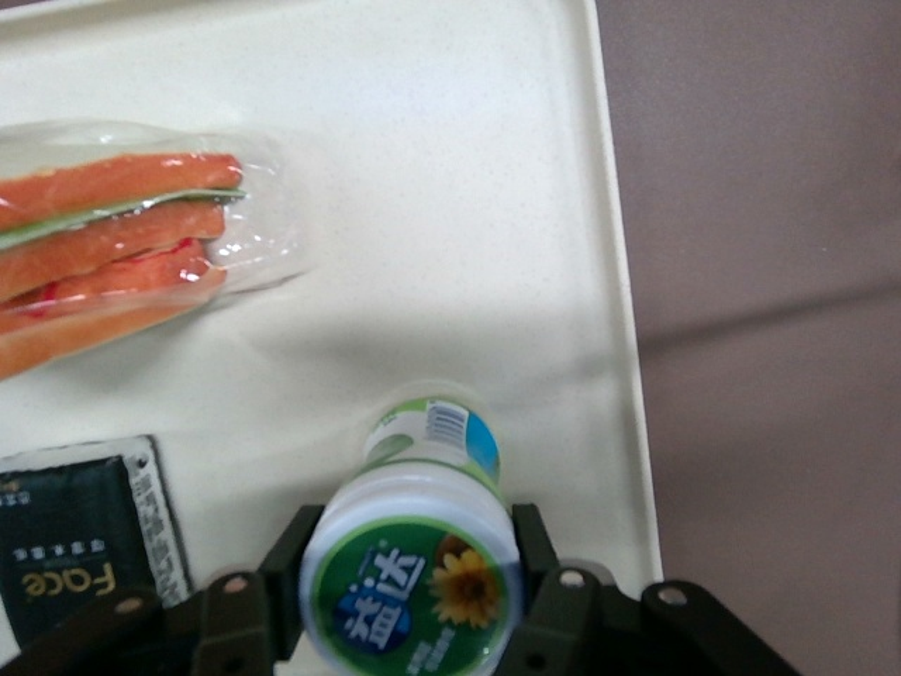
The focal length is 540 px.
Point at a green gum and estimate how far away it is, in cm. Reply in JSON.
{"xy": [416, 556], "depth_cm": 12.6}
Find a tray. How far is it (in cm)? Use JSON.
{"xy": [465, 210], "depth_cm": 18.8}
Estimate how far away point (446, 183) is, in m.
0.186
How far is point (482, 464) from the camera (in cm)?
16.8
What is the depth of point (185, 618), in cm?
10.2
